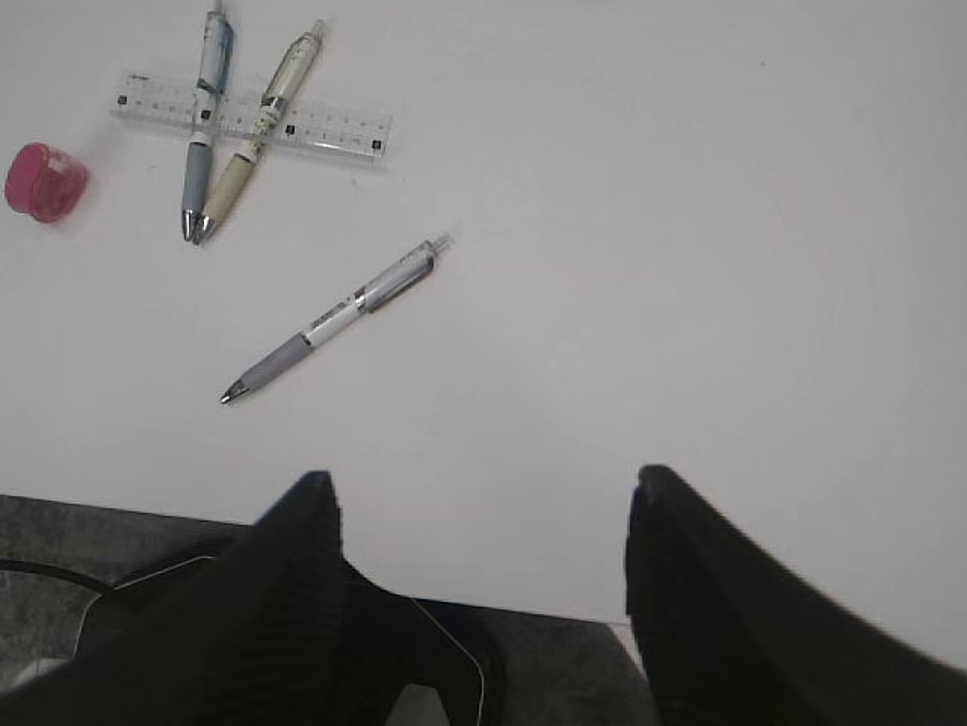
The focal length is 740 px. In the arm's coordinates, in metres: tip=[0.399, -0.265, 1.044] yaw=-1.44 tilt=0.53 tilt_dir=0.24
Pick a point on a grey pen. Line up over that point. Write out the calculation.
Grey pen: at (417, 263)
Where the gripper would land: (504, 435)
Error right in the image: about -0.045 m
Error up in the image: about 0.092 m
Image right, in the arm's axes = (cos(yaw), sin(yaw)) = (cos(-1.44), sin(-1.44)) = (0.130, -0.991)
Image up, in the arm's axes = (-sin(yaw), cos(yaw)) = (0.991, 0.130)
Move = error right * image right + error up * image up = -0.045 * (0.130, -0.991) + 0.092 * (0.991, 0.130) = (0.085, 0.057) m
New position = tip + move = (0.399, -0.265) + (0.085, 0.057) = (0.484, -0.208) m
Length of the move = sqrt(0.085^2 + 0.057^2) = 0.102 m
Lined up before the move (within 0.02 m)? 0.102 >= 0.02, so no
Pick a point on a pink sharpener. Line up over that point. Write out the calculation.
Pink sharpener: at (46, 185)
Where the gripper would land: (504, 435)
Error right in the image: about -0.246 m
Error up in the image: about 0.137 m
Image right, in the arm's axes = (cos(yaw), sin(yaw)) = (cos(-1.44), sin(-1.44)) = (0.130, -0.991)
Image up, in the arm's axes = (-sin(yaw), cos(yaw)) = (0.991, 0.130)
Move = error right * image right + error up * image up = -0.246 * (0.130, -0.991) + 0.137 * (0.991, 0.130) = (0.104, 0.262) m
New position = tip + move = (0.399, -0.265) + (0.104, 0.262) = (0.503, -0.003) m
Length of the move = sqrt(0.104^2 + 0.262^2) = 0.282 m
Lined up before the move (within 0.02 m)? 0.282 >= 0.02, so no
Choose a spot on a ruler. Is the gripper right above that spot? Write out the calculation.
Ruler: at (313, 127)
Where the gripper would land: (504, 435)
Error right in the image: about -0.105 m
Error up in the image: about 0.172 m
Image right, in the arm's axes = (cos(yaw), sin(yaw)) = (cos(-1.44), sin(-1.44)) = (0.130, -0.991)
Image up, in the arm's axes = (-sin(yaw), cos(yaw)) = (0.991, 0.130)
Move = error right * image right + error up * image up = -0.105 * (0.130, -0.991) + 0.172 * (0.991, 0.130) = (0.157, 0.126) m
New position = tip + move = (0.399, -0.265) + (0.157, 0.126) = (0.556, -0.139) m
Length of the move = sqrt(0.157^2 + 0.126^2) = 0.201 m
Lined up (within 0.02 m)? 0.201 >= 0.02, so no
